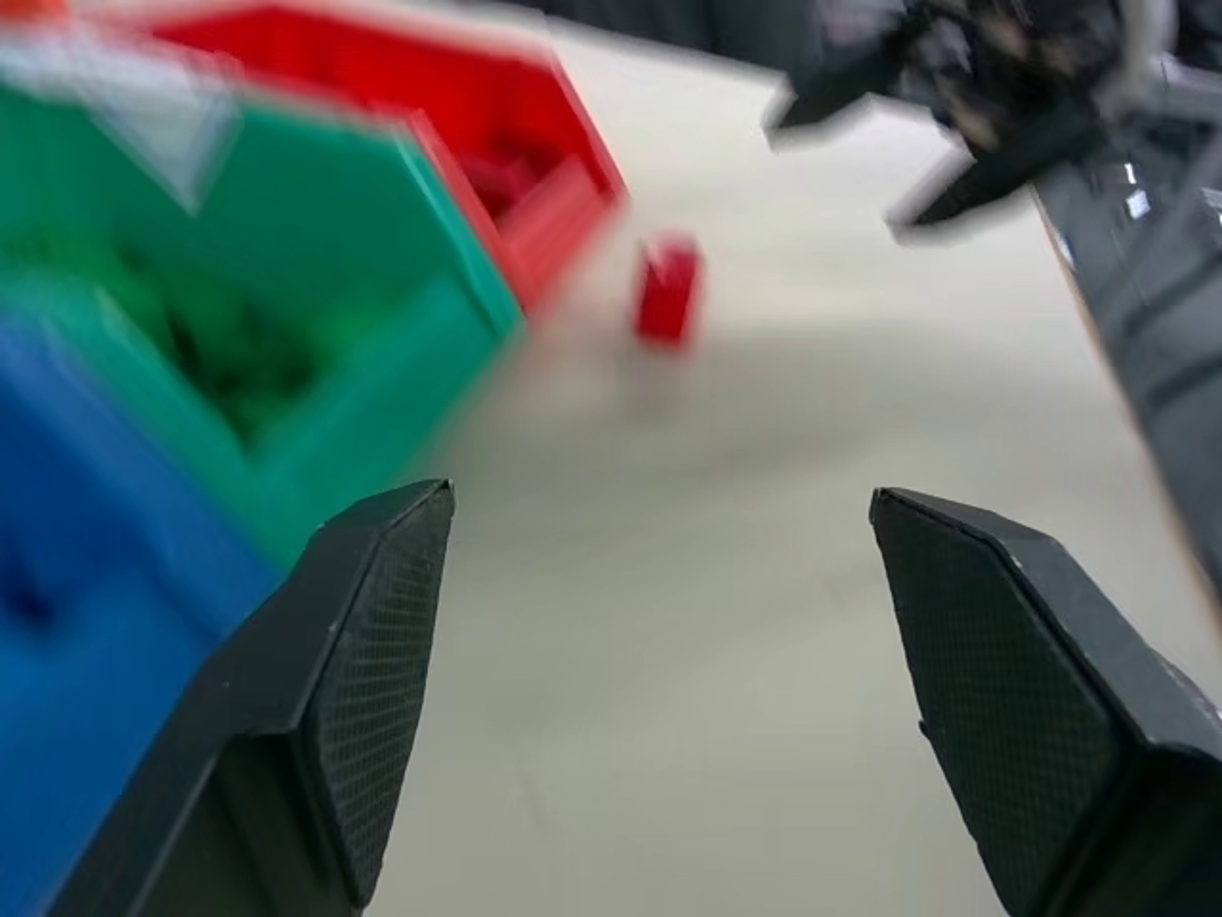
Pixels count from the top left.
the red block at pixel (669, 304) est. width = 2.0 cm.
